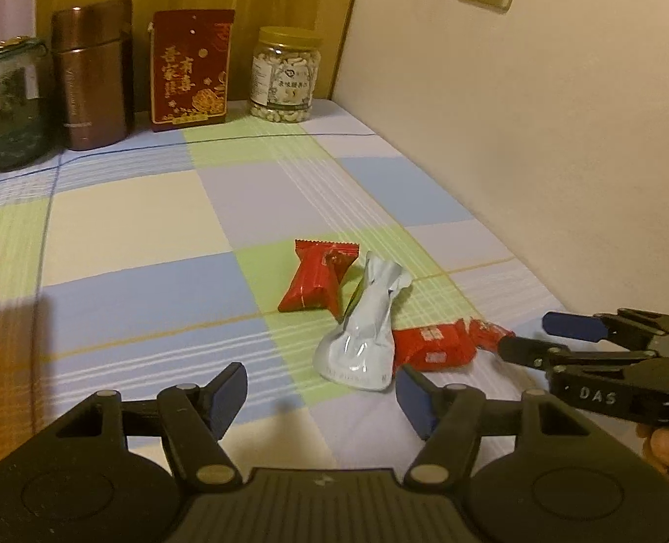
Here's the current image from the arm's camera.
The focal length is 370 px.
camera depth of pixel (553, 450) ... 60mm
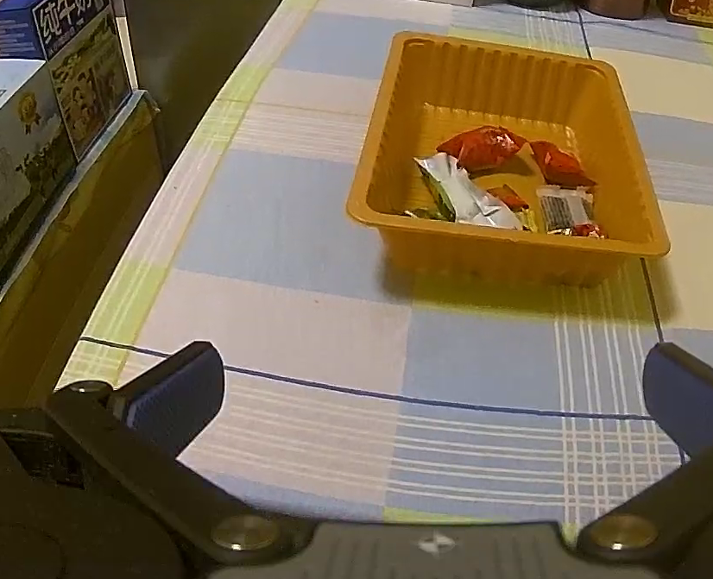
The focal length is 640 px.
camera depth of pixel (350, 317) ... 438mm
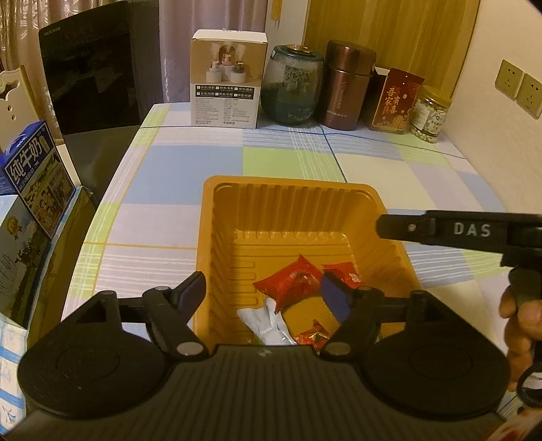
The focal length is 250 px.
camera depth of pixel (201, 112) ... 460mm
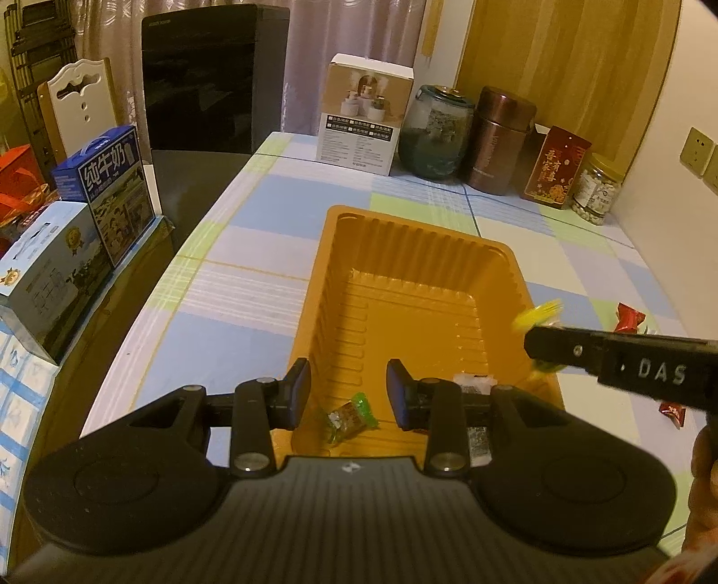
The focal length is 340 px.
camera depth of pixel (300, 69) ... 1268mm
